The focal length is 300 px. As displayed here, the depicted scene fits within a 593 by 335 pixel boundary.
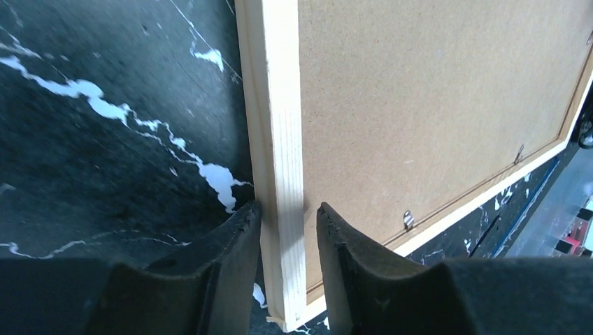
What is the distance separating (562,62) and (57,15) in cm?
43.1

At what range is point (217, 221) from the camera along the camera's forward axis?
0.141m

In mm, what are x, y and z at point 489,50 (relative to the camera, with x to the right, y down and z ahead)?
(145, -88, 219)

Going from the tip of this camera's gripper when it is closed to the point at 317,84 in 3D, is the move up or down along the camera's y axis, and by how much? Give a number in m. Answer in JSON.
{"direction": "up", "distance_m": 0.057}

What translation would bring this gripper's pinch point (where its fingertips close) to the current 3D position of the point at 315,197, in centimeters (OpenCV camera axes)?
(1.6, -0.3, 1.4)

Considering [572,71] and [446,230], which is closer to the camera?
[446,230]

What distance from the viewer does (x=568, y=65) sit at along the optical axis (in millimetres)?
332

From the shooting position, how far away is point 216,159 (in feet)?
0.422

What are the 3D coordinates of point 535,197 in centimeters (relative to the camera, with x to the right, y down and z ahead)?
(37.8, 4.2, 46.1)

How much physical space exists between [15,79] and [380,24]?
0.145 metres

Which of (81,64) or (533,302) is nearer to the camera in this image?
(533,302)

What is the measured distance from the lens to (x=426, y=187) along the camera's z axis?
0.232 metres

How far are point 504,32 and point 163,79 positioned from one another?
0.812 feet

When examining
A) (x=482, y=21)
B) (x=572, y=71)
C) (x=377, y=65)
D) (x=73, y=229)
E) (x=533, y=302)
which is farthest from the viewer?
(x=572, y=71)

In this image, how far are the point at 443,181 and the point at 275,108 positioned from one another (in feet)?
0.610

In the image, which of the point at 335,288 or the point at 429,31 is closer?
the point at 335,288

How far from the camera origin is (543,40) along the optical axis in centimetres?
27.0

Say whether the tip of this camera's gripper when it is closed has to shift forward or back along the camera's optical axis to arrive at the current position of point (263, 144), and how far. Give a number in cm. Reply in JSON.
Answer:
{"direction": "back", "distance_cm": 2.2}

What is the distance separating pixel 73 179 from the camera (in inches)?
3.96

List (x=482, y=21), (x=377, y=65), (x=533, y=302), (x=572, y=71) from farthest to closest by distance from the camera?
(x=572, y=71), (x=482, y=21), (x=377, y=65), (x=533, y=302)

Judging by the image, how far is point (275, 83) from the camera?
11.3 cm

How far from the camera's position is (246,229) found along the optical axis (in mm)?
107

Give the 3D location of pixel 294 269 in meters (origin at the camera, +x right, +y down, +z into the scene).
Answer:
(0.002, 0.051, 0.155)

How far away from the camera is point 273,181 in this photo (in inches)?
5.10

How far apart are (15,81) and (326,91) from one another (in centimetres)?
11.2

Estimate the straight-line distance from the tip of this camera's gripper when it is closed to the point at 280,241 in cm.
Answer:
1.7

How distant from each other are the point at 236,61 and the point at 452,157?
0.197 metres
